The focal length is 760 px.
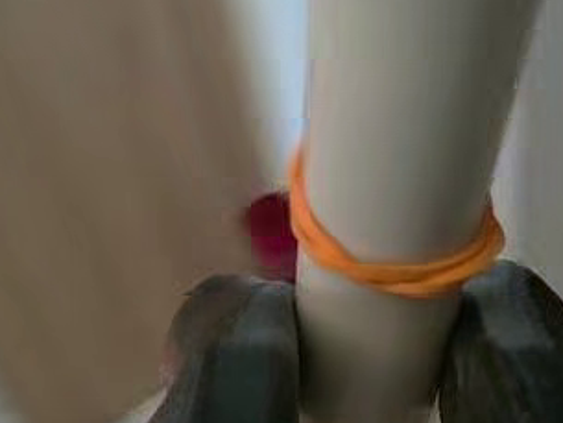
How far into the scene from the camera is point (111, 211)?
98.2 cm

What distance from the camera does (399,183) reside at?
7.0 cm

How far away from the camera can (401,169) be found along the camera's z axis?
0.069 meters

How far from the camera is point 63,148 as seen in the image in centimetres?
91.1

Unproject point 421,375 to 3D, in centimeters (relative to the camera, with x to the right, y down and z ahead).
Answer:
(1.7, 2.0, 8.9)

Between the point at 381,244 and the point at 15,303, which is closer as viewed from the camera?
the point at 381,244

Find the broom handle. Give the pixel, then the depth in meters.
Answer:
(392,154), 0.068 meters

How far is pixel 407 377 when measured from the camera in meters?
0.088

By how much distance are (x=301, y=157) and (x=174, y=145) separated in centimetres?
92.8

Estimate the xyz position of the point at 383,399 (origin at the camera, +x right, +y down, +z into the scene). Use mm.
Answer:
(12, 23, 90)

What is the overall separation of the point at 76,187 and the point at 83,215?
4.0 cm

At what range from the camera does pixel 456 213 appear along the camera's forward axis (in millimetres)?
73

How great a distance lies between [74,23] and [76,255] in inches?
11.50

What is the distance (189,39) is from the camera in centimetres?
93.7

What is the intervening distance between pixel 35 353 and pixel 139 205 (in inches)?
9.55

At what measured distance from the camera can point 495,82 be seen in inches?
2.62

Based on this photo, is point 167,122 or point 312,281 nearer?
point 312,281
